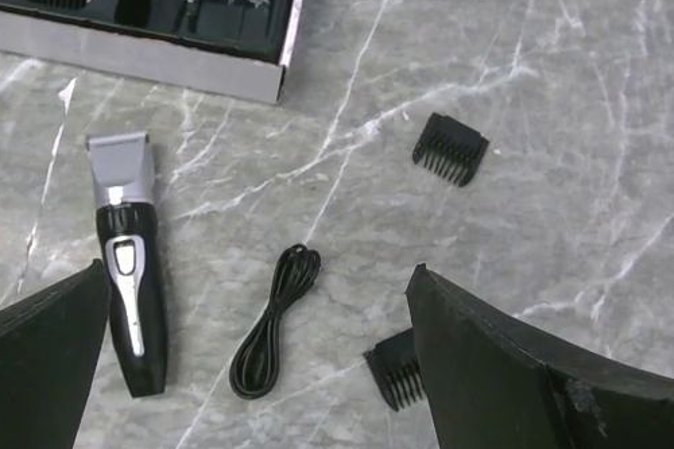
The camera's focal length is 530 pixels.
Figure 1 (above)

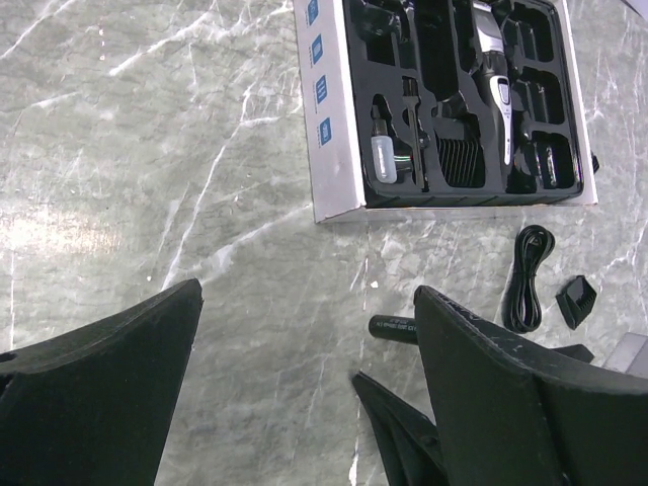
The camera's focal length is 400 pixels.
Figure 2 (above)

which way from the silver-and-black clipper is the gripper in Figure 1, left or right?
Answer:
right
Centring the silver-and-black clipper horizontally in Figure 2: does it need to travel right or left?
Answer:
left
